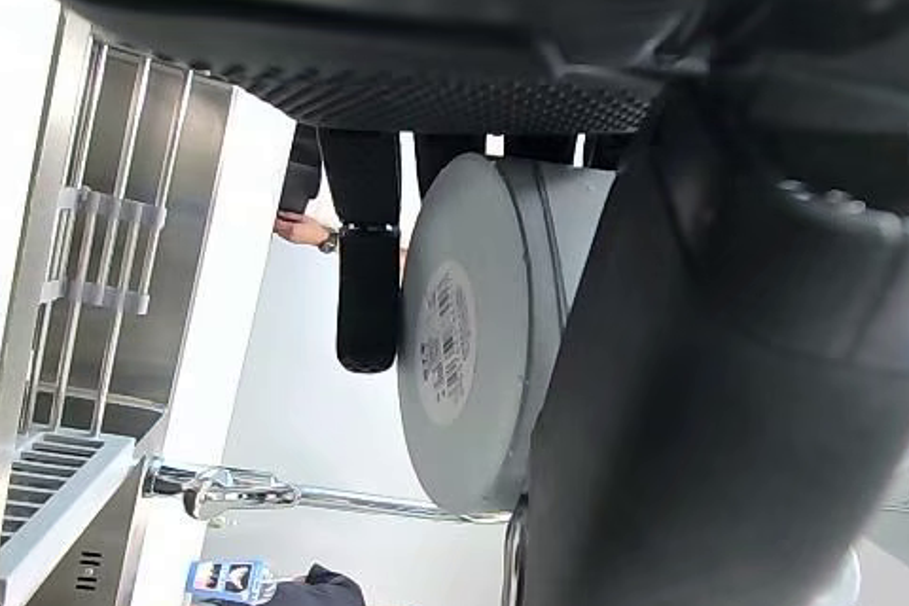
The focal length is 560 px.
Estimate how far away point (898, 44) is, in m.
0.045
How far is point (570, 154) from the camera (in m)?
0.121
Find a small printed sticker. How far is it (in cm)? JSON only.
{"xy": [449, 305], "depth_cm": 10.8}
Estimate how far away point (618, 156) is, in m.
0.113
